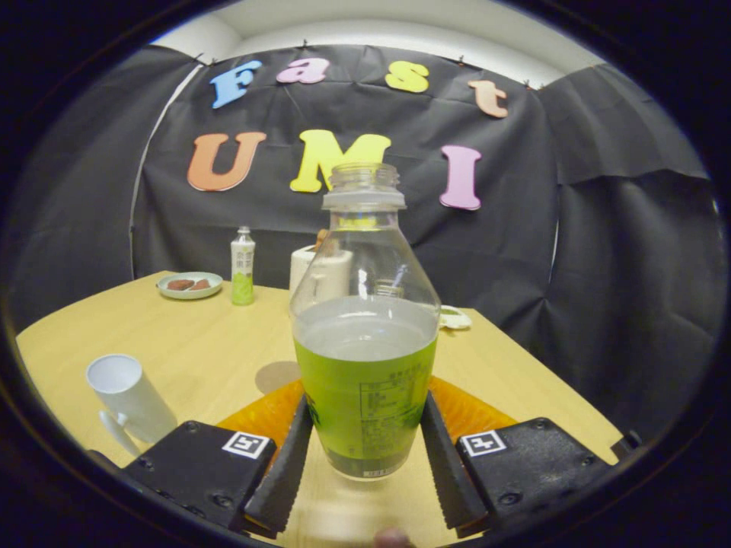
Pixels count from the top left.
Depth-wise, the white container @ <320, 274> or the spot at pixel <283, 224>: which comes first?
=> The white container @ <320, 274>
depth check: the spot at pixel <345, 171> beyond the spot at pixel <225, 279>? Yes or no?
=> No
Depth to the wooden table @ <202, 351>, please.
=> 33.4 centimeters
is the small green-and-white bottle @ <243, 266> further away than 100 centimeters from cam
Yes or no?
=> No
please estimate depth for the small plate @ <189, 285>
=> 59.1 centimeters
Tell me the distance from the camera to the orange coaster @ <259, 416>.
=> 9.0 centimeters
